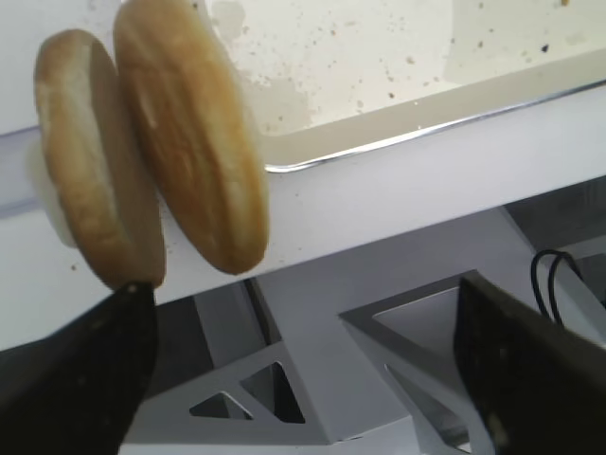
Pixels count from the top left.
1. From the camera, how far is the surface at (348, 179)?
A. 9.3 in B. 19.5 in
A. 9.3 in
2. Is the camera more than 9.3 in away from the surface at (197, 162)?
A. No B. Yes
A. No
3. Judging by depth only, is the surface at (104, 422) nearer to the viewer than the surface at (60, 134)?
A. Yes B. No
A. Yes
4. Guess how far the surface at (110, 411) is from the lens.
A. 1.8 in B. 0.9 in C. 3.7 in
C. 3.7 in
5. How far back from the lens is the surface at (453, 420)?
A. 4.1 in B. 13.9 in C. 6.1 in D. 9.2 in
B. 13.9 in
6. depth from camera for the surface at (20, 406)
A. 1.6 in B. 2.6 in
B. 2.6 in
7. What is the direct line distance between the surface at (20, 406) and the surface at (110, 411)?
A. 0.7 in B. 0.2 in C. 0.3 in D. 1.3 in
D. 1.3 in
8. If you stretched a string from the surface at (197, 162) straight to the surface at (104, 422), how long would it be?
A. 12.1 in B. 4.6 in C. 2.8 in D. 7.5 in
C. 2.8 in
